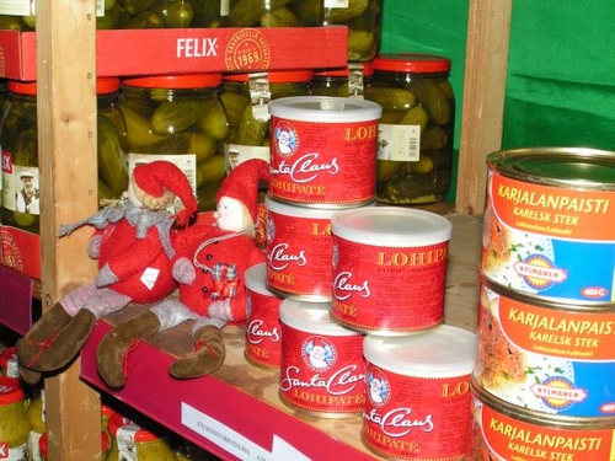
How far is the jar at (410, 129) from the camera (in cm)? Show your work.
Endpoints: (410, 53), (410, 205)
Real size: about 20.0 cm
Apparent size = 205 - 53 = 152 px
Focal length: about 1050 px
Distance = focal length * real size / apparent size = 1050 * 20.0 / 152 = 138.2 cm
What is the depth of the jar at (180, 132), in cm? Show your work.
Endpoints: (200, 73), (200, 210)
Real size: about 13.9 cm
Apparent size = 210 - 73 = 137 px
Distance = focal length * real size / apparent size = 1050 * 13.9 / 137 = 106.5 cm
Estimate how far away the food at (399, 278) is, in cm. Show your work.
Endpoints: (391, 206), (391, 334)
Real size: about 8.2 cm
Apparent size = 334 - 206 = 128 px
Distance = focal length * real size / apparent size = 1050 * 8.2 / 128 = 67.3 cm
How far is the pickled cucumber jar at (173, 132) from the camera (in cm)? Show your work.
Endpoints: (200, 73), (200, 210)
Real size: about 13.9 cm
Apparent size = 210 - 73 = 137 px
Distance = focal length * real size / apparent size = 1050 * 13.9 / 137 = 106.5 cm
